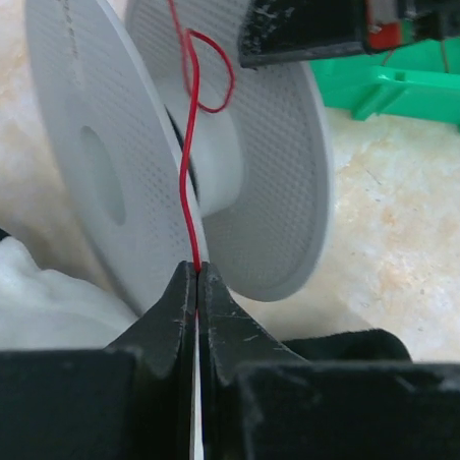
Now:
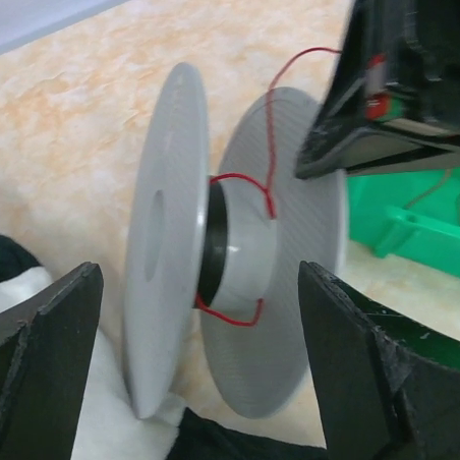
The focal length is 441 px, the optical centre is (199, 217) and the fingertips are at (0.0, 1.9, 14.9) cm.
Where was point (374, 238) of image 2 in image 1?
[354, 102]
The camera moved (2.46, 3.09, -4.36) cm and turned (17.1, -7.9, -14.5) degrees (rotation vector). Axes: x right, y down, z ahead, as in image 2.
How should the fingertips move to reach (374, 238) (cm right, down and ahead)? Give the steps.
In image 1: (354, 102)
Lens distortion: small
Corrected for the turn = (354, 102) rotated by (-17.1, 7.9, 14.5) degrees = (431, 284)
Shift in x = 431 - 374 = 57 px
Pixels from centre = 431 - 199 = 232 px
Depth = (focal length · move right - pixels from centre · move ahead) / shift = (441 · 2.46 - 232 · (-4.36)) / 57 = (1084.86 - (-1011.52)) / 57 = 2096.38 / 57 = 36.8 cm
Right of the camera = (x - centre x) · depth / focal length = (374 - 199) · 36.8 / 441 = 14.6 cm
Down from the camera = (y - centre y) · depth / focal length = (238 - 217) · 36.8 / 441 = 1.8 cm
From the fingertips = (right, down, depth) - fingertips = (14.6, 1.8, 36.8) - (0.0, 1.9, 14.9) = (14.6, -0.1, 21.9) cm
Is that point where the fingertips would close? no
